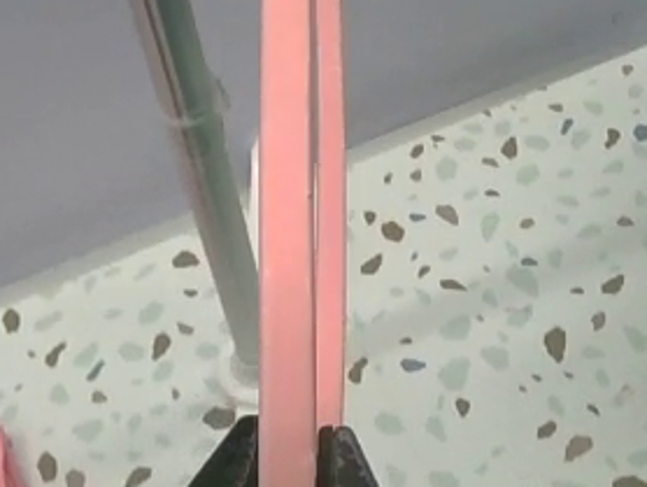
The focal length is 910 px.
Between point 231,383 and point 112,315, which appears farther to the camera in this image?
point 112,315

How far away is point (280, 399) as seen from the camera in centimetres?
10.9

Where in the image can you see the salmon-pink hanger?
(282, 75)

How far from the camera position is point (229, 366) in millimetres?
564

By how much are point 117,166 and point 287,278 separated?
1.758ft

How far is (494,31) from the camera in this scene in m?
0.673

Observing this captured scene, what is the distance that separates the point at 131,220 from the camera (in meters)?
0.666

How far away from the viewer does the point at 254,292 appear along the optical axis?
1.617 feet

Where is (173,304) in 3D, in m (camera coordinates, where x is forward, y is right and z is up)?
(0.630, -0.104, -0.042)

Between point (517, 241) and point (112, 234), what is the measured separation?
291mm

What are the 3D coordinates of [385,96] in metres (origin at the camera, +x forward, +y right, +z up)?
(0.681, 0.046, 0.108)

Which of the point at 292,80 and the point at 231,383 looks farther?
the point at 231,383

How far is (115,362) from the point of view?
1.997ft

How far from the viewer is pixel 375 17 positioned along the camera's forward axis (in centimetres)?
62.2

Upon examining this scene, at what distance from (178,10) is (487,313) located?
0.334 metres

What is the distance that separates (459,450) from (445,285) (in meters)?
0.118

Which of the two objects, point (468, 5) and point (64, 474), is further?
point (468, 5)

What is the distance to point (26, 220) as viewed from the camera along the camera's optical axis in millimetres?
631
